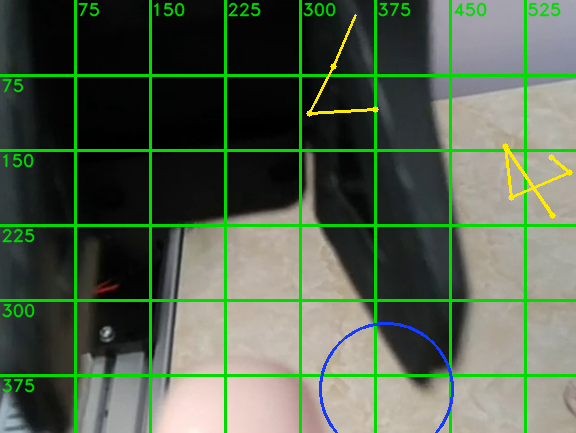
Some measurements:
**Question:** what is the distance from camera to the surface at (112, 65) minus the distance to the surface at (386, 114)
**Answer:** 3.4 cm more distance.

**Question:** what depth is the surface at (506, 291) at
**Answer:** Maybe 49.8 cm.

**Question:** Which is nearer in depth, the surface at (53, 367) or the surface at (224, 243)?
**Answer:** Should be the surface at (53, 367).

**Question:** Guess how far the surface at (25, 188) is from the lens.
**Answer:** About 8.4 cm.

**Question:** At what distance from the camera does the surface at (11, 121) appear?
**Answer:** 8.9 cm.

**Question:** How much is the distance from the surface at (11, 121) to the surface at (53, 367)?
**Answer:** Estimated: 3.4 cm.

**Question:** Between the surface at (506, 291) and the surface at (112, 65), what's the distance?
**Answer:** roughly 42.3 cm

